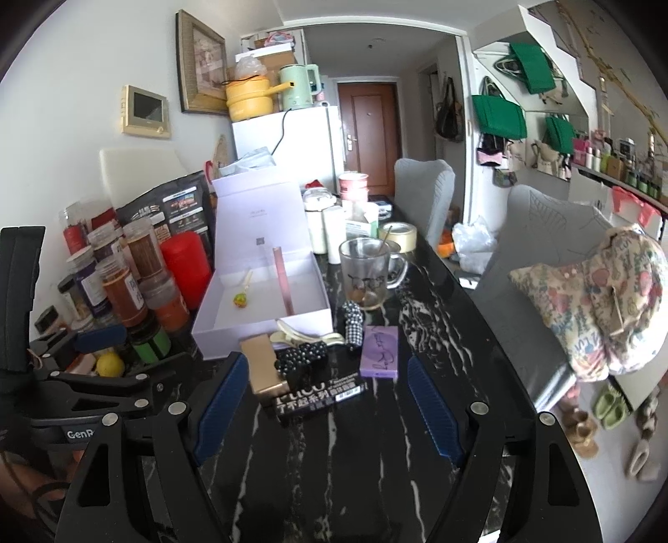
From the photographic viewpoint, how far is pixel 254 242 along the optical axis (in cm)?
56.0

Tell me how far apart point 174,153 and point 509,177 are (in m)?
2.280

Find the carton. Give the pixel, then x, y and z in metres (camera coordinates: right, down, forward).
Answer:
(322, 399), at (-0.008, 0.137, 0.287)

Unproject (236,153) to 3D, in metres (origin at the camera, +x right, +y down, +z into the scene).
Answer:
(-0.476, -0.684, 1.152)

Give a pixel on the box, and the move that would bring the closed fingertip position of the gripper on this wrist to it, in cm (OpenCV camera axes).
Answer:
(263,301), offset (-13.1, -0.4, 37.5)

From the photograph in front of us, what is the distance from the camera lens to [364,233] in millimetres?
654

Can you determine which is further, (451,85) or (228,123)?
(451,85)

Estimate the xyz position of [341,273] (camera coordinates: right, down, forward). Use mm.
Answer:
(29, -26, 575)

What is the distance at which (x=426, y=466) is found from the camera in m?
0.211

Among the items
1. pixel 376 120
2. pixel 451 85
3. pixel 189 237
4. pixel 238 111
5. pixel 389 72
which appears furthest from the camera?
pixel 376 120

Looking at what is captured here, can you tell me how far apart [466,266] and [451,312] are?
158.4 cm

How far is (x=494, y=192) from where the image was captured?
1756 millimetres

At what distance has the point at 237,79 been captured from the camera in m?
0.844

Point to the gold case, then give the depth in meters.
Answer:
(263, 370), 0.311 meters

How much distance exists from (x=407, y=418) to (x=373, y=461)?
69mm

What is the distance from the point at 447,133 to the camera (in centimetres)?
180.7

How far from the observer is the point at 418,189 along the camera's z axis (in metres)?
0.856

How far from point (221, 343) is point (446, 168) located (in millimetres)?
810

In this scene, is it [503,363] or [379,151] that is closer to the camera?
[503,363]

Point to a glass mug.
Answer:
(365, 274)

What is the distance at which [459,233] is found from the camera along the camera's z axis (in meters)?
1.863
